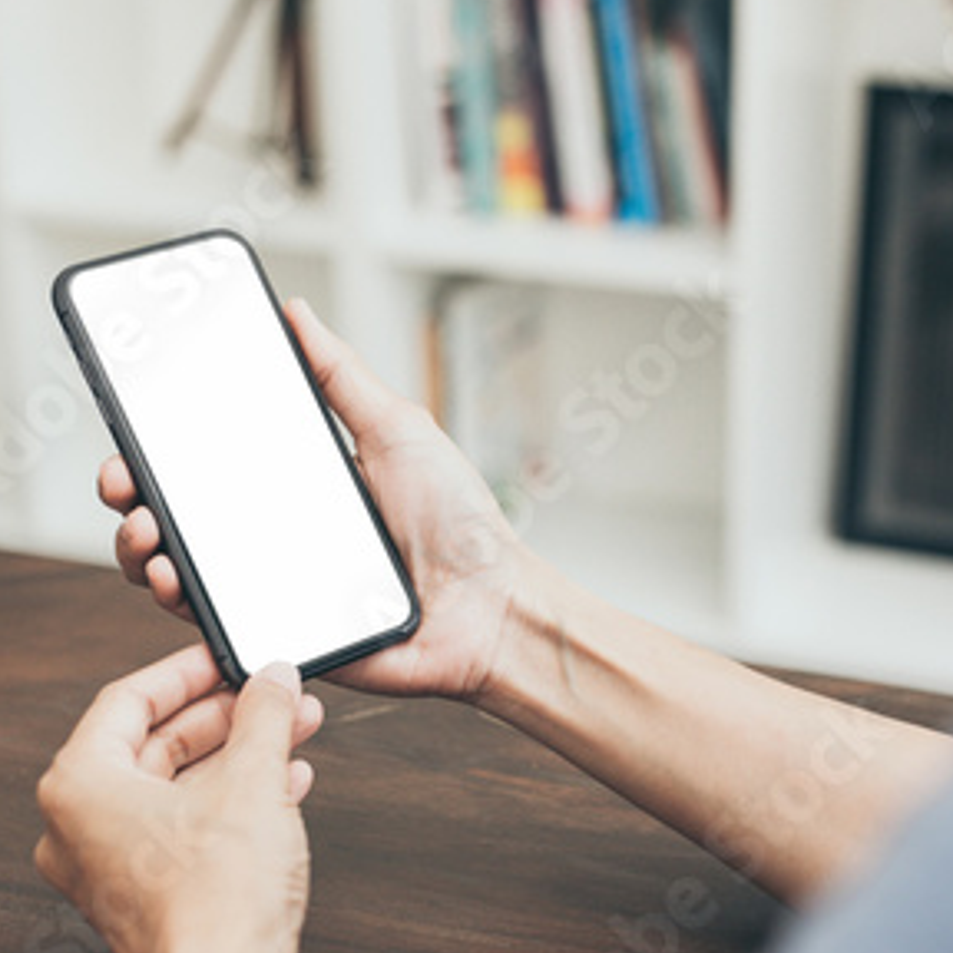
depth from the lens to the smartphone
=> around 0.940m
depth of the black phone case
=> around 0.920m
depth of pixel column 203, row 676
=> around 0.894m
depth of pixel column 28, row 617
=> around 0.973m
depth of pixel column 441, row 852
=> around 0.853m
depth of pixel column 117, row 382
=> around 0.929m
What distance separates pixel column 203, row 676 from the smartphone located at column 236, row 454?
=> around 0.080m
